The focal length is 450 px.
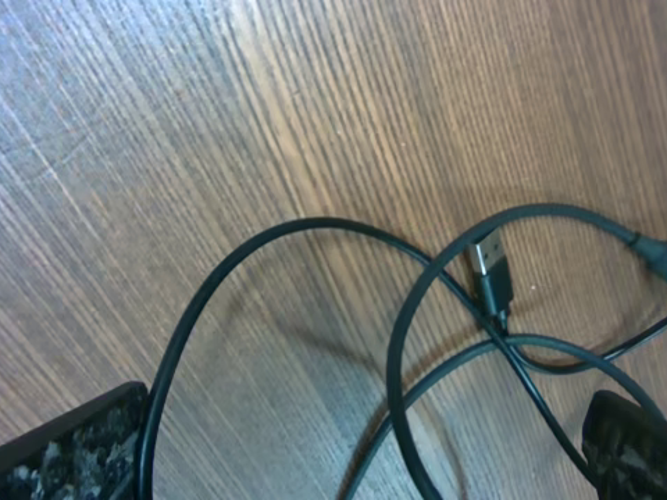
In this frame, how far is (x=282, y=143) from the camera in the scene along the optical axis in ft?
0.46

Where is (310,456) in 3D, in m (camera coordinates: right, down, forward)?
(-0.008, 0.077, 0.169)

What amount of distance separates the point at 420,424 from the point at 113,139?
144mm

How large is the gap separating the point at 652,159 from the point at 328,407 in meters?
0.15

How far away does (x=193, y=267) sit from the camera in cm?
14.6

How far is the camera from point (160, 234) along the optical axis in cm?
14.2

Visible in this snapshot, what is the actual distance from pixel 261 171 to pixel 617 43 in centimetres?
12.9

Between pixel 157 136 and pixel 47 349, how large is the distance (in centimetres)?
7.4

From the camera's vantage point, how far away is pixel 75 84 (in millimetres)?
128

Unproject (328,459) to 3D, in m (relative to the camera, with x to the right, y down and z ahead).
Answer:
(-0.002, 0.079, 0.171)

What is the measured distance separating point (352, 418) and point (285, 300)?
0.176ft

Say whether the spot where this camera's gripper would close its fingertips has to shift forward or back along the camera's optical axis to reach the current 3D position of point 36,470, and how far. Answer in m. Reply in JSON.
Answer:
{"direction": "back", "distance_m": 0.027}

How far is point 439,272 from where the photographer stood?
0.16 metres

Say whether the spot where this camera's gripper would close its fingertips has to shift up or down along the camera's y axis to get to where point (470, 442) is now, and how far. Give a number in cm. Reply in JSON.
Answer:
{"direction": "down", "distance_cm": 4.5}

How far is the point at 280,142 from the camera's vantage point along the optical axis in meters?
0.14

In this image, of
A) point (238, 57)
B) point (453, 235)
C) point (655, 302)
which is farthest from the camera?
point (655, 302)

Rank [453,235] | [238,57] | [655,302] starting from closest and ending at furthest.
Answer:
[238,57], [453,235], [655,302]

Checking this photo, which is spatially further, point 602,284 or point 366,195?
point 602,284

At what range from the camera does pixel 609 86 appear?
15.0cm

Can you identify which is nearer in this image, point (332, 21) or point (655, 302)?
point (332, 21)

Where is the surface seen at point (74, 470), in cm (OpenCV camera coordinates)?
(-4.1, 3.5, 7.6)

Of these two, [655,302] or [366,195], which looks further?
[655,302]

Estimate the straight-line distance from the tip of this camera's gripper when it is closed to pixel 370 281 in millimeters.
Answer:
65

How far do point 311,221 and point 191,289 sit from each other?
0.04m

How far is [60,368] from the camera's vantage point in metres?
0.15

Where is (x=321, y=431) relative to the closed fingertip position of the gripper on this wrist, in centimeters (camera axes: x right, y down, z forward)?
(-1.2, 3.3, 7.3)

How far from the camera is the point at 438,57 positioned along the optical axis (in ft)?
0.46
